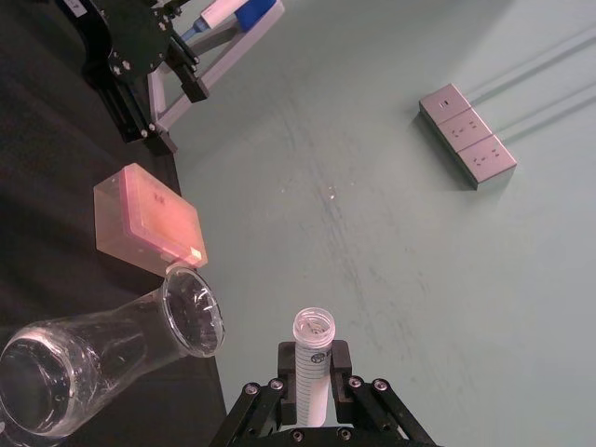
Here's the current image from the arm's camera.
- required jaw opening for the triple socket plate near [467, 136]: 8.9 cm
- the pink box near [149, 221] distance from the triple socket plate near [467, 136]: 70.6 cm
- depth of the pink box near [149, 221]: 35.3 cm
- more remote of the triple socket plate near [467, 136] and the black counter near [47, 158]: The triple socket plate
- sensor-to-test tube near [313, 337] distance: 14.8 cm
